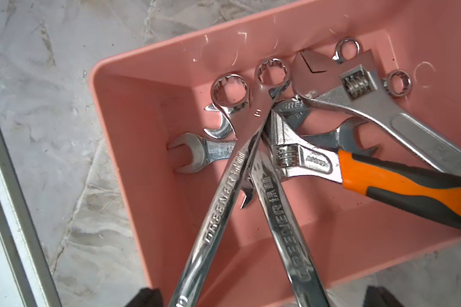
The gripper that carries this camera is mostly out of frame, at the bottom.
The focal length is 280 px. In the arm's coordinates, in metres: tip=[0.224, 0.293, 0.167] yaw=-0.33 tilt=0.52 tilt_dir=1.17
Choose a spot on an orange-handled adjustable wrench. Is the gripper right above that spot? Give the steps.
Orange-handled adjustable wrench: pixel (423, 191)
Where the gripper would land: (258, 213)
Error right in the image: about 0.100 m
Error up in the image: about 0.027 m
Image right, in the arm's axes = (cos(yaw), sin(yaw)) = (cos(-0.33), sin(-0.33)) = (0.946, -0.324)
Image up, in the arm's axes = (-sin(yaw), cos(yaw)) = (0.324, 0.946)
Move = error right * image right + error up * image up = 0.100 * (0.946, -0.324) + 0.027 * (0.324, 0.946) = (0.103, -0.007) m
Target = tip + move = (0.224, 0.293) + (0.103, -0.007) = (0.327, 0.286) m
Length of the move = sqrt(0.103^2 + (-0.007)^2) = 0.103 m
Lined up (within 0.02 m)? 0.103 >= 0.02, so no
